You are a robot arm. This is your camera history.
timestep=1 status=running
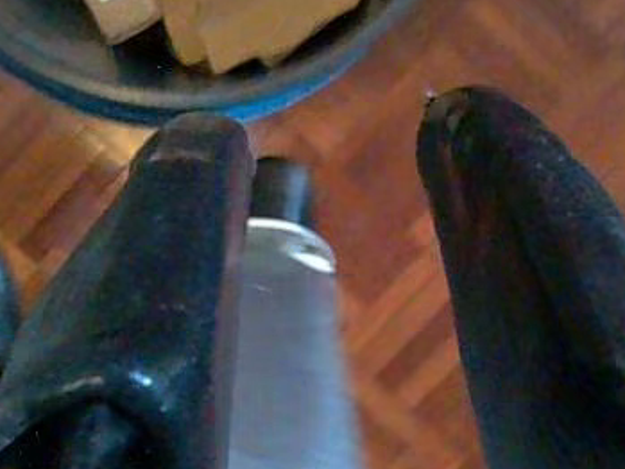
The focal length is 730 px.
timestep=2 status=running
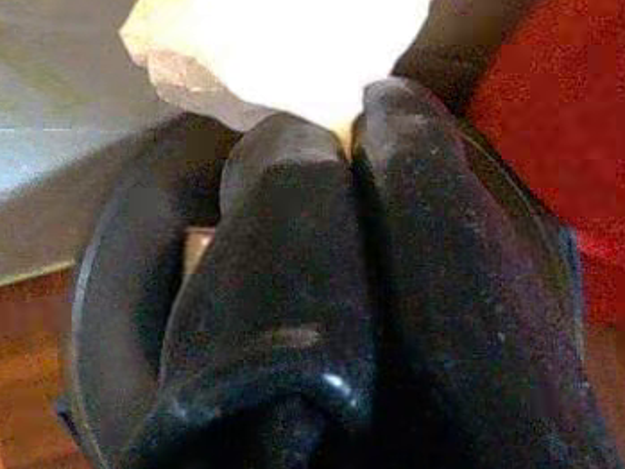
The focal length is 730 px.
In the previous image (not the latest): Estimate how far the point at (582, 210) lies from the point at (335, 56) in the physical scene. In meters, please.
Approx. 0.328 m.
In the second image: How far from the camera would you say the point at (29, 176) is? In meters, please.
Approx. 0.434 m.
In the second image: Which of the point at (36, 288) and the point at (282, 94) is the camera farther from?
The point at (36, 288).
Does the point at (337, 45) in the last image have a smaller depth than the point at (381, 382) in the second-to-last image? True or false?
True.
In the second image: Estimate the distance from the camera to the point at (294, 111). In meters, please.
Approx. 0.091 m.
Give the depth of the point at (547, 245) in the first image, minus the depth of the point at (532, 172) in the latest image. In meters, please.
-0.345 m.
